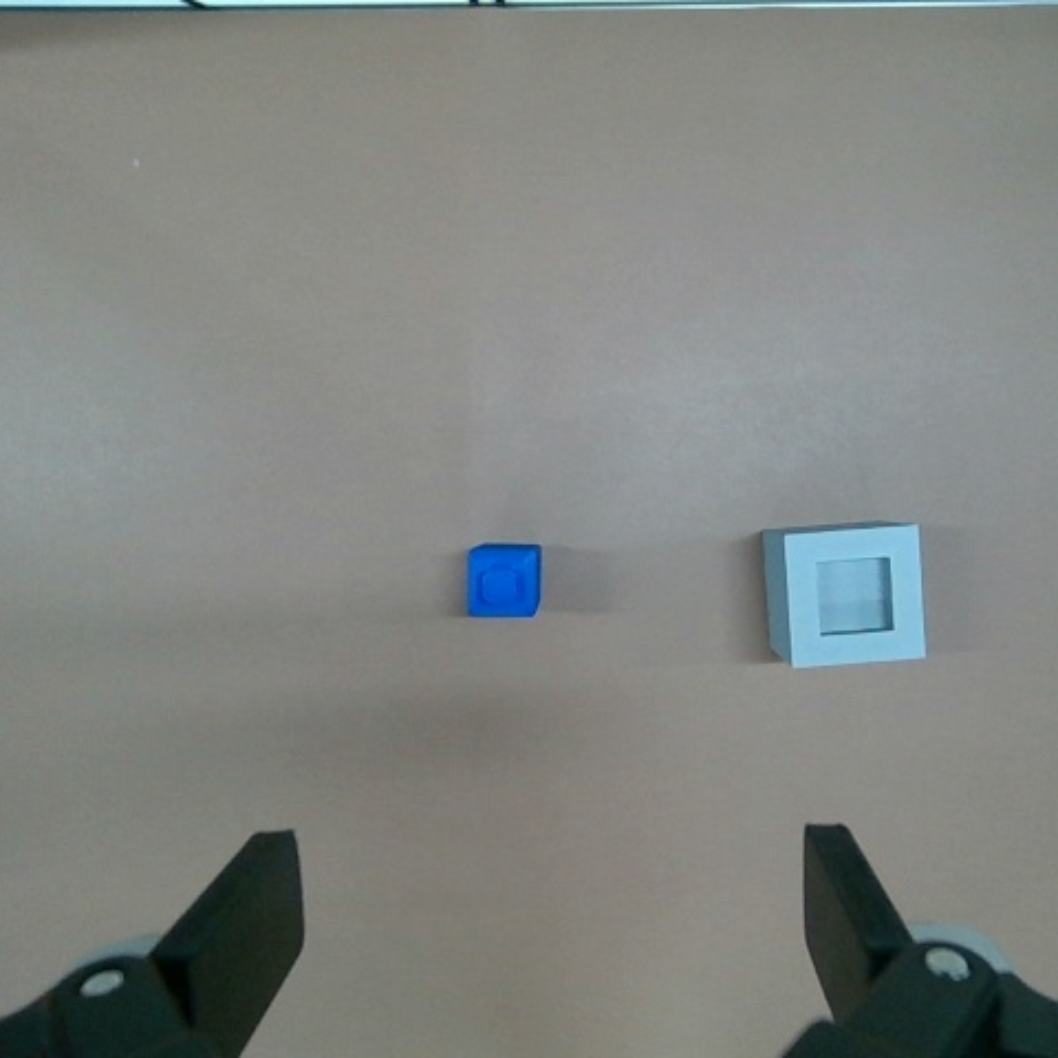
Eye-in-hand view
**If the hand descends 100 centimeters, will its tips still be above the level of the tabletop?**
nope

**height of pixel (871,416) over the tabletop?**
0.0 centimeters

